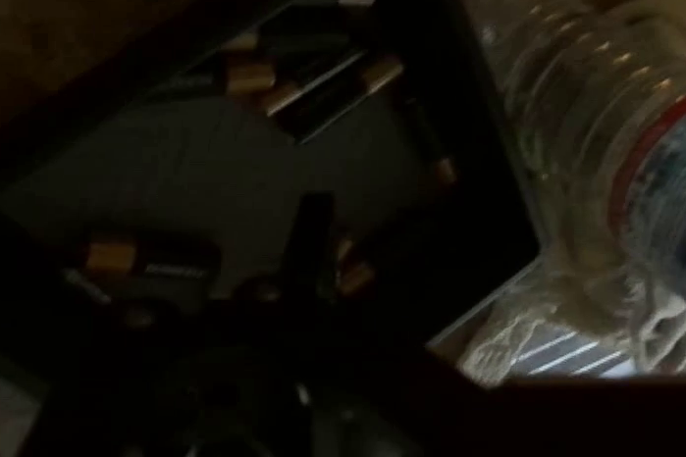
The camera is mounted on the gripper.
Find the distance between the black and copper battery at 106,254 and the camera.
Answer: 240 millimeters
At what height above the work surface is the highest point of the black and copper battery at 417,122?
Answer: 16 millimeters
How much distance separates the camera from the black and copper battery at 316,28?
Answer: 235 millimeters
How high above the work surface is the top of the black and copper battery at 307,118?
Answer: 16 millimeters
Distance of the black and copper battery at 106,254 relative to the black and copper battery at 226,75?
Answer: 76 millimeters
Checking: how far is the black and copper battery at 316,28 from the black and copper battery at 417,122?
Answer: 64 millimeters
